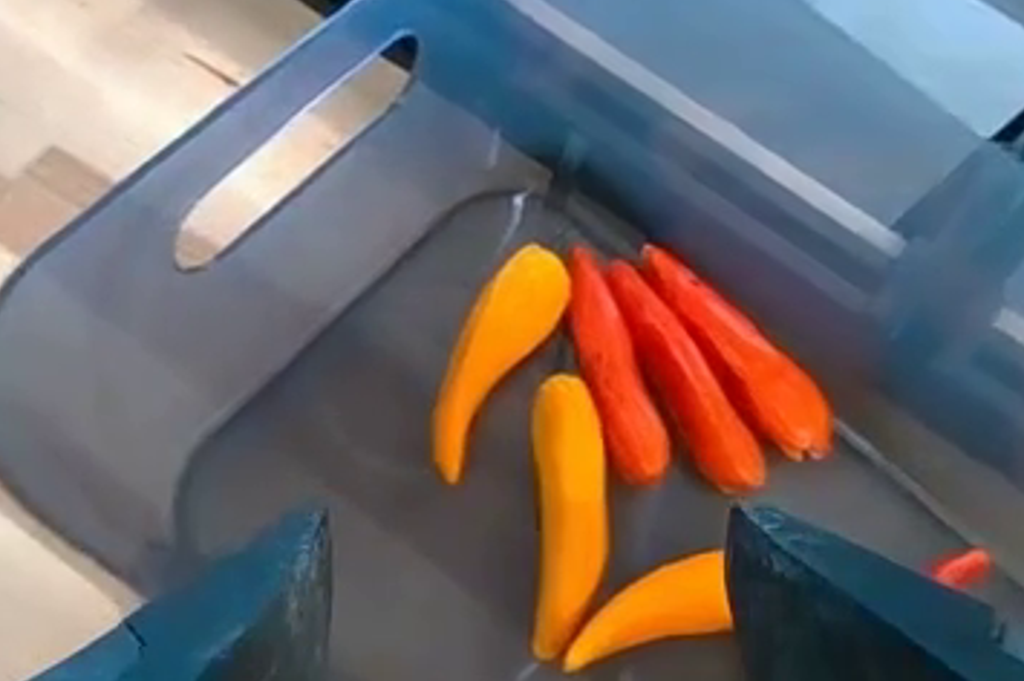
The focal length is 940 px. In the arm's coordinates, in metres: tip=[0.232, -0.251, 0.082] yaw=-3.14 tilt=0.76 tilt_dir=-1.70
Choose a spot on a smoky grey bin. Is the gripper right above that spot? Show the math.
Smoky grey bin: at (356, 295)
Spot straight below the gripper: (456, 639)
Gap right in the image ≈ -0.024 m
Gap up in the image ≈ 0.076 m
Image right, in the arm's axes = (cos(yaw), sin(yaw)) = (cos(-3.14), sin(-3.14)) = (-1.000, -0.002)
Image up, in the arm's axes = (-sin(yaw), cos(yaw)) = (0.002, -1.000)
Move = gap right * image right + gap up * image up = -0.024 * (-1.000, -0.002) + 0.076 * (0.002, -1.000) = (0.024, -0.076) m
New position = tip + move = (0.232, -0.251) + (0.024, -0.076) = (0.256, -0.327) m
Distance to move = sqrt(0.024^2 + (-0.076)^2) = 0.080 m
Lined up (within 0.02 m)? 0.080 >= 0.02, so no
